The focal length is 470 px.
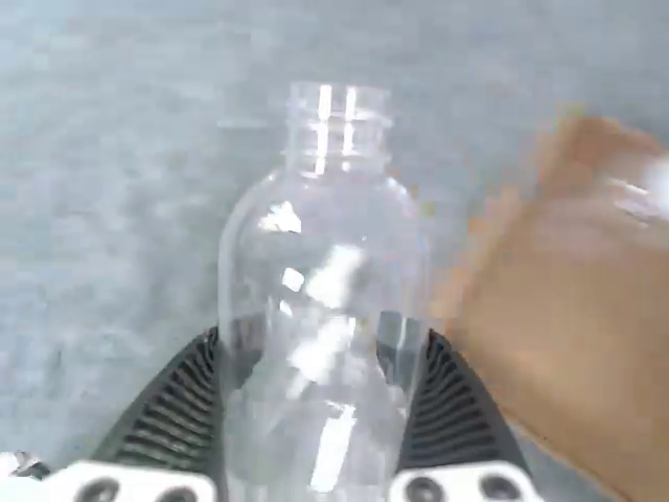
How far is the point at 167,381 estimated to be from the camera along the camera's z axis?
0.096 metres

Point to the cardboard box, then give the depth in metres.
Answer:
(585,313), 0.277 metres

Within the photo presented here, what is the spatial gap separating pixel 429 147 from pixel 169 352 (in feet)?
0.663

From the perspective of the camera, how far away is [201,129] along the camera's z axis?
29.9 cm

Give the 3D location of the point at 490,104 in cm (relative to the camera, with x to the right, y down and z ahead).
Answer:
(9.1, -9.3, 29.6)

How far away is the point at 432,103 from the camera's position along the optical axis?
11.69 inches

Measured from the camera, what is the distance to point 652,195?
0.279 meters

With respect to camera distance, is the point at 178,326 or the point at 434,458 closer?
the point at 434,458

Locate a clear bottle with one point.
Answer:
(325,242)

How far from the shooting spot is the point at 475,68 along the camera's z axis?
0.299m

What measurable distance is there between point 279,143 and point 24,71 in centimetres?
18.0

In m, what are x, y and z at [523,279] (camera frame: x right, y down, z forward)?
(0.106, 0.016, 0.281)

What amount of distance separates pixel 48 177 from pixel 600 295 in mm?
347

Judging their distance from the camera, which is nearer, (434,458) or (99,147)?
(434,458)

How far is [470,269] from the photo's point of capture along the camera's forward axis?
0.282 m

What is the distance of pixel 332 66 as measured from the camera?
302 mm

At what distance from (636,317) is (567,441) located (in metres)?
0.082

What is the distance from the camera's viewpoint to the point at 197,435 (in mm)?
86
